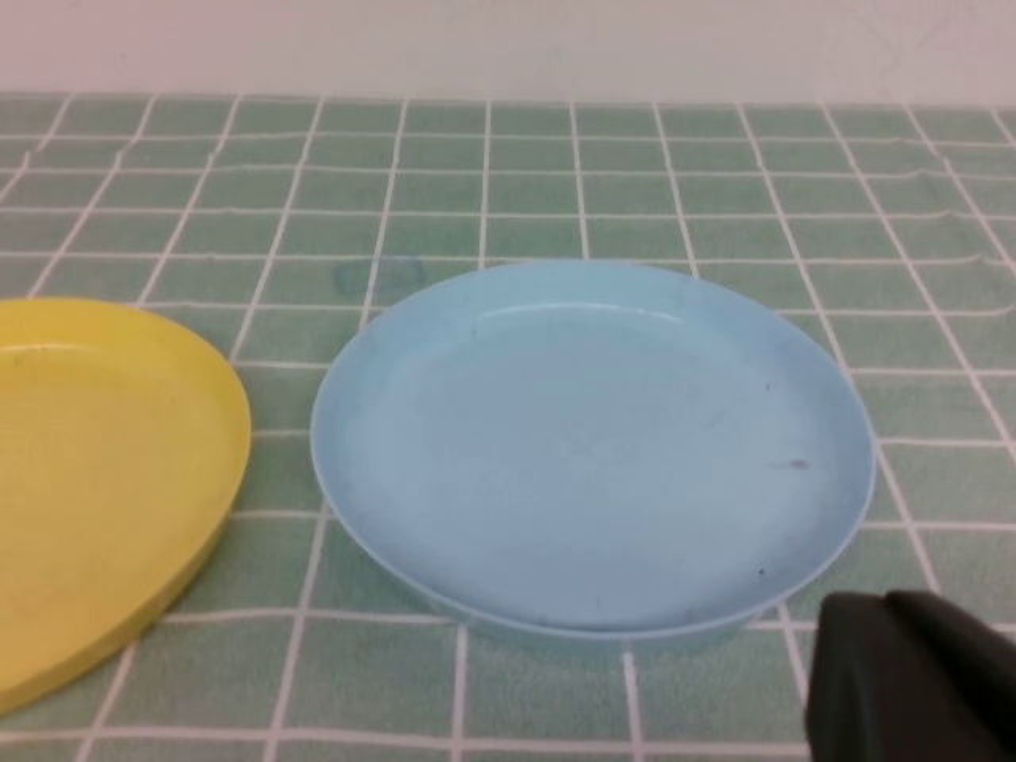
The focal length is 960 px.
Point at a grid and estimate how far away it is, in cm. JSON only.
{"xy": [262, 221], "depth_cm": 44.8}
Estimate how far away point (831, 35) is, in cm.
50.8
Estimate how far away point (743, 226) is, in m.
0.448
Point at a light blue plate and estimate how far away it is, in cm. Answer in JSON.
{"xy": [583, 451], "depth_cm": 34.0}
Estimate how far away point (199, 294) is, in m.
0.407
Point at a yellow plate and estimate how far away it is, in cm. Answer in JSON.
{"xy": [124, 416], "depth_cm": 34.9}
